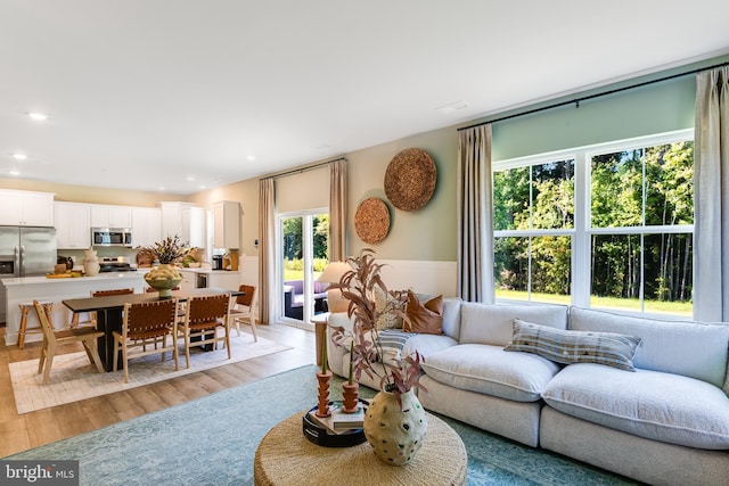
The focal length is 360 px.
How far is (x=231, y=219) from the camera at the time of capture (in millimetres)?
7359

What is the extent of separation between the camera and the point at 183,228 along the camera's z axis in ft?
28.3

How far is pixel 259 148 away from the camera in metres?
5.04

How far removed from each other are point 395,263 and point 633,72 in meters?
3.01

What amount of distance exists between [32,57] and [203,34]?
1.36 metres

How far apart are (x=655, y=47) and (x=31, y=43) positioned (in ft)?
14.2

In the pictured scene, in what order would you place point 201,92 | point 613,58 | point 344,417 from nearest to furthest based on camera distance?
point 344,417, point 613,58, point 201,92

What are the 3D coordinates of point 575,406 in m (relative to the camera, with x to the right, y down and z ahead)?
(1.29, 1.01, 2.18)

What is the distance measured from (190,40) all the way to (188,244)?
7.00m

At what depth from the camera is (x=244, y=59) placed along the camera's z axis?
8.66 feet

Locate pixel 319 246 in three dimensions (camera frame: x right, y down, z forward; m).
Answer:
(-0.77, 0.06, 6.06)

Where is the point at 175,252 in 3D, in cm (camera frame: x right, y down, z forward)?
(-444, 21, 838)

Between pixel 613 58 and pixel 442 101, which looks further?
pixel 442 101

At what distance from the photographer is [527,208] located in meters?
3.78

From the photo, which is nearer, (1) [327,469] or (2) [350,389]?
(1) [327,469]

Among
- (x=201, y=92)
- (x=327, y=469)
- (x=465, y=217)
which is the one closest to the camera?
(x=327, y=469)

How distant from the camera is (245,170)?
646 cm

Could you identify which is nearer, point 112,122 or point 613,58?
point 613,58

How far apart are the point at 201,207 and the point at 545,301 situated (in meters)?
7.80

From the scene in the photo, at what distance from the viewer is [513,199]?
3871mm

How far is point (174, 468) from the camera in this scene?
7.33ft

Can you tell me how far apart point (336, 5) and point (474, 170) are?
2.31 meters

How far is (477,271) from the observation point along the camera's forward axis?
3.76 metres
